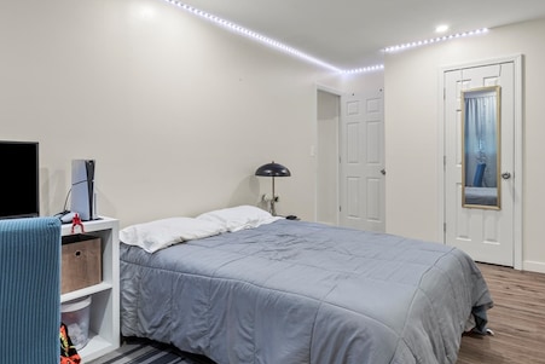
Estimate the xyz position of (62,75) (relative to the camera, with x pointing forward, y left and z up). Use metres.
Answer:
(2.23, 1.40, 0.71)

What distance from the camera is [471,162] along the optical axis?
412 cm

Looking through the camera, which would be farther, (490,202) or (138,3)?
(490,202)

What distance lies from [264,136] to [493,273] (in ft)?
8.99

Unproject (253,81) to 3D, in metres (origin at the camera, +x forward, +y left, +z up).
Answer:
(3.86, 0.22, 1.11)

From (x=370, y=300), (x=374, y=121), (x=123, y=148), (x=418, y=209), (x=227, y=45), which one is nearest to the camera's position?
(x=370, y=300)

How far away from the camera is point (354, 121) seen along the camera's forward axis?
546cm

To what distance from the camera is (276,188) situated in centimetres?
425

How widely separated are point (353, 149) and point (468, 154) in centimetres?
169

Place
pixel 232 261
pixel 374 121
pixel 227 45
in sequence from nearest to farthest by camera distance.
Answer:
pixel 232 261 → pixel 227 45 → pixel 374 121

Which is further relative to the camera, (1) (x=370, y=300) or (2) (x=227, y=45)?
(2) (x=227, y=45)

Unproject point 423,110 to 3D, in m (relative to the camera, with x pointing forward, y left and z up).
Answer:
(4.36, -1.80, 0.87)

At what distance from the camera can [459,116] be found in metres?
4.14

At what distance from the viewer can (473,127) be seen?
4.09 metres

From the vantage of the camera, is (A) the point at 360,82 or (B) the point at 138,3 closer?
(B) the point at 138,3

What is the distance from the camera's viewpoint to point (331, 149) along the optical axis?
568 centimetres

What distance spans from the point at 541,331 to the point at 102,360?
287 centimetres

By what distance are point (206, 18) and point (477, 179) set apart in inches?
133

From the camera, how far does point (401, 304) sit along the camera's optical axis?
153 centimetres

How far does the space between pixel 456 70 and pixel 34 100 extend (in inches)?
164

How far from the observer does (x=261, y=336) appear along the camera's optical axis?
1677mm

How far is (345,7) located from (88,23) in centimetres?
216

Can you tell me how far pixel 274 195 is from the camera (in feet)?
13.7
